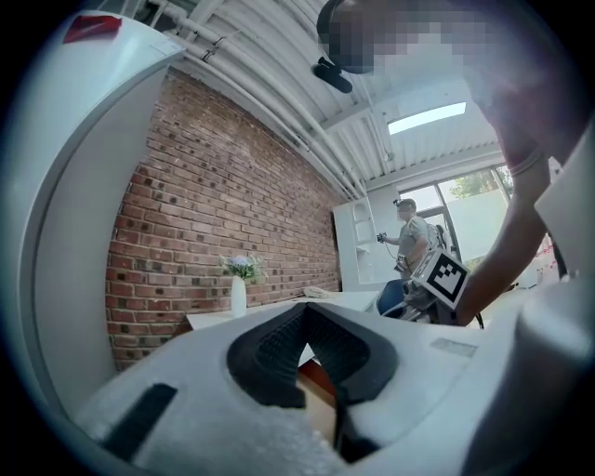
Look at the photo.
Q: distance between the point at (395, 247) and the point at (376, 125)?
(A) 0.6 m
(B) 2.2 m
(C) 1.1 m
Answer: B
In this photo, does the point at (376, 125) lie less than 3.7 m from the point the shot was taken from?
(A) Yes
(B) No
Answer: A
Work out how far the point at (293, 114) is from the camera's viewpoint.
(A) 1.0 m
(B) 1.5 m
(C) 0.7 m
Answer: B
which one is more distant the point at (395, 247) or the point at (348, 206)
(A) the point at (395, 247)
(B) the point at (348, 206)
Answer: A
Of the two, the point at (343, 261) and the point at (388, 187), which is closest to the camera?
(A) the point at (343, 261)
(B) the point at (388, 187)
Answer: A
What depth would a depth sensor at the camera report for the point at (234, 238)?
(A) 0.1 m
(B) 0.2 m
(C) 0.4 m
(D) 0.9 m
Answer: D
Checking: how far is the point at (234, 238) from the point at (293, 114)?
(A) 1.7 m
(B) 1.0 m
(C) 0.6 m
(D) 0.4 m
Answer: A
